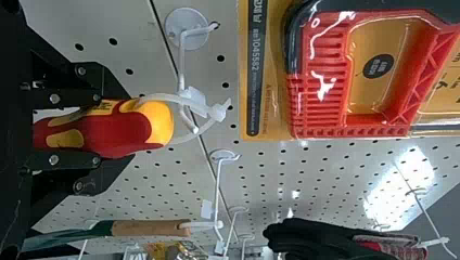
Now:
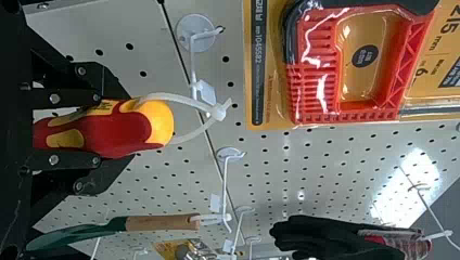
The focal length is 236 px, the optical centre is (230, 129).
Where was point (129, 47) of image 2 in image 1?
[113, 42]
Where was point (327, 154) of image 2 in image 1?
[325, 158]
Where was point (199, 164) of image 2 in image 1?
[191, 165]
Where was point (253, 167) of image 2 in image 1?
[248, 169]
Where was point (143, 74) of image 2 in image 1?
[129, 72]
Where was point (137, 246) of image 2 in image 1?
[128, 241]
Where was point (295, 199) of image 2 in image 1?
[290, 201]
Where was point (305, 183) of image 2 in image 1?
[301, 186]
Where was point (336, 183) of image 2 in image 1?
[333, 186]
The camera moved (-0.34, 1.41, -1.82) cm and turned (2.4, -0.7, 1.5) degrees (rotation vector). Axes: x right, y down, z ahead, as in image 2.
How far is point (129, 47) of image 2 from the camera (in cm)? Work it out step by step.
Same point in image 1: (113, 42)
Lens distortion: small
With the camera's turn undone = (113, 42) rotated by (-2.4, 0.7, -1.5) degrees = (116, 57)
Parallax in x = 116 − 129 = -13 px
Pixels from centre = 116 − 230 = -114 px
Depth = (focal length × move right − pixels from centre × move ahead) ÷ parallax = (236 × (-0.34) − (-114) × (-1.82)) ÷ (-13) = (-80.24 − 207.48) ÷ (-13) = -287.72 ÷ (-13) = 22.1 cm
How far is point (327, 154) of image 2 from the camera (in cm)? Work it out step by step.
Same point in image 1: (325, 158)
Lens distortion: small
With the camera's turn undone = (325, 158) rotated by (-2.4, 0.7, -1.5) degrees = (330, 166)
Parallax in y = 166 − 154 = 12 px
Pixels from centre = 166 − 129 = 37 px
Depth = (focal length × move down − pixels from centre × move ahead) ÷ parallax = (236 × 1.41 − 37 × (-1.82)) ÷ 12 = (332.76 − (-67.34)) ÷ 12 = 400.1 ÷ 12 = 33.3 cm
